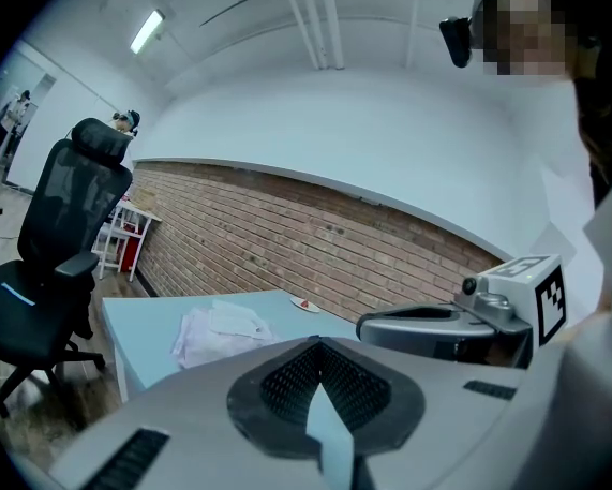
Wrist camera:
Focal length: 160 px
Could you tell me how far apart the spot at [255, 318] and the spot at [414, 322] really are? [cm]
Between the spot at [255, 318] and the spot at [414, 322], the distance is 27.3 cm.

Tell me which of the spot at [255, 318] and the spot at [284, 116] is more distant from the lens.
Between the spot at [255, 318] and the spot at [284, 116], the more distant from the lens is the spot at [284, 116].

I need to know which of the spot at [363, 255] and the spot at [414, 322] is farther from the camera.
Measured from the camera, the farther of the spot at [363, 255] and the spot at [414, 322] is the spot at [363, 255].

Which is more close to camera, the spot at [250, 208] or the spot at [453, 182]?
Between the spot at [250, 208] and the spot at [453, 182], the one that comes first in depth is the spot at [453, 182].

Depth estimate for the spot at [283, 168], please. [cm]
Seen from the camera, the spot at [283, 168] lies at a depth of 96.8 cm.

